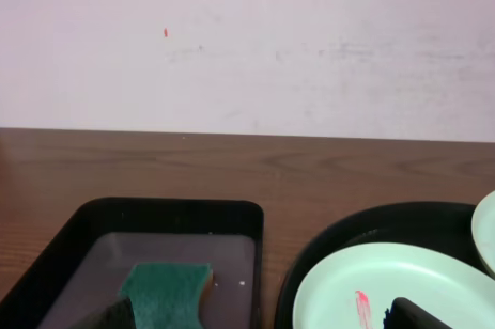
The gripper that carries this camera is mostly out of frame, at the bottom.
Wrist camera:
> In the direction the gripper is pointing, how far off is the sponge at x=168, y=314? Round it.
0.12 meters
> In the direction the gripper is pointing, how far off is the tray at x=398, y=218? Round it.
0.27 meters
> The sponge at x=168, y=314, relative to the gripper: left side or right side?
left
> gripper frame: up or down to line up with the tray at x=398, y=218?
down
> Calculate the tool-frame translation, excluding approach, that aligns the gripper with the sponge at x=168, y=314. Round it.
left: 0.07 meters / down: 0.12 meters
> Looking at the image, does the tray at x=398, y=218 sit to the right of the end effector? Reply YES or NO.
YES
